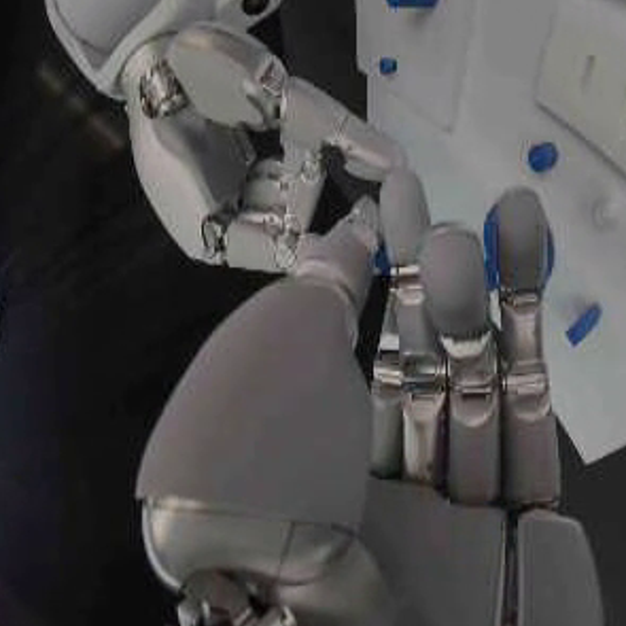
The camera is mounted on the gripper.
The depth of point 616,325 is 120 mm.
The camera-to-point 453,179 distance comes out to 224 mm.
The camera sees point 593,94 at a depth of 85 mm.
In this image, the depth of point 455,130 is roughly 198 mm.
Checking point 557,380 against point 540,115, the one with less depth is point 540,115.
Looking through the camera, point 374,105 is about 289 mm away.
